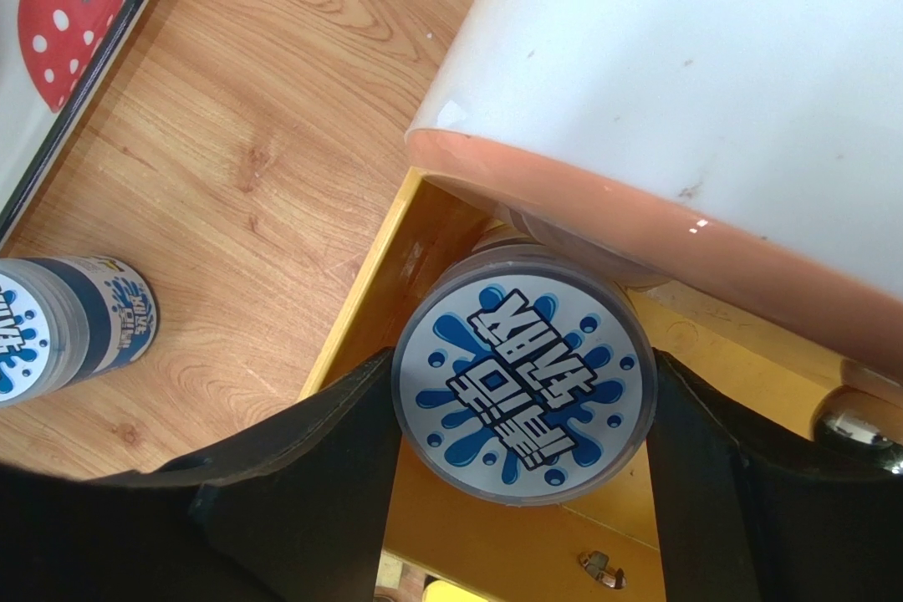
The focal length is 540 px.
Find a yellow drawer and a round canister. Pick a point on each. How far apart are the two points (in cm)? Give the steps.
Yellow drawer: at (503, 550), depth ≈ 16.0 cm
Round canister: at (525, 373), depth ≈ 11.9 cm
Gap across the image ≈ 5.9 cm
Depth gap = 16.0 − 11.9 = 4.1 cm
Straight-line distance = √(gap across the image² + depth gap²) = √(5.9² + 4.1²) = 7.2 cm
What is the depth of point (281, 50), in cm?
28.4
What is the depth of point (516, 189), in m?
0.082
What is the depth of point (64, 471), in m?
0.305
